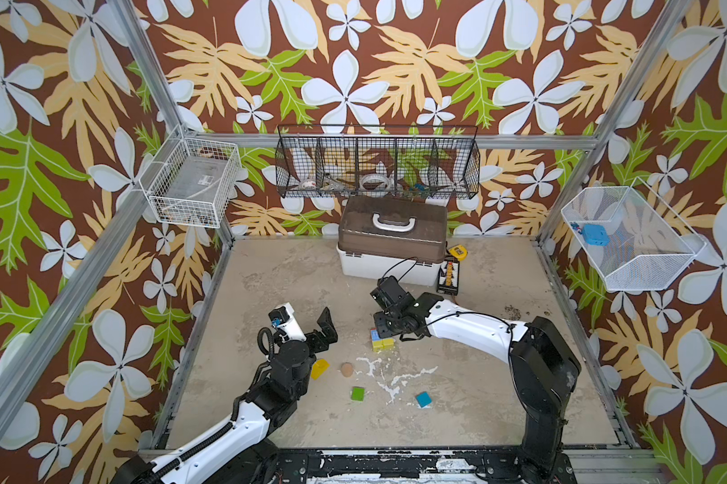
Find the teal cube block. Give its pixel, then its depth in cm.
(424, 399), 85.9 cm
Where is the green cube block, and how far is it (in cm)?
(357, 393), 86.8 cm
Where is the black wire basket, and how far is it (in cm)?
(358, 162), 98.5 cm
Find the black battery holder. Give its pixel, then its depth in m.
(448, 274), 1.103 m
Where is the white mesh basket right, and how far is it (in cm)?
(649, 246), 79.2 cm
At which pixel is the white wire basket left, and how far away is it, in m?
(194, 182), 0.873 m
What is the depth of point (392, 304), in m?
0.713
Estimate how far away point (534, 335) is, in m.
0.539
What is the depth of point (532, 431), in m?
0.596
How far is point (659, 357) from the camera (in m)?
0.757
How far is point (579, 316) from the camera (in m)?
1.073
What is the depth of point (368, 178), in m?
0.997
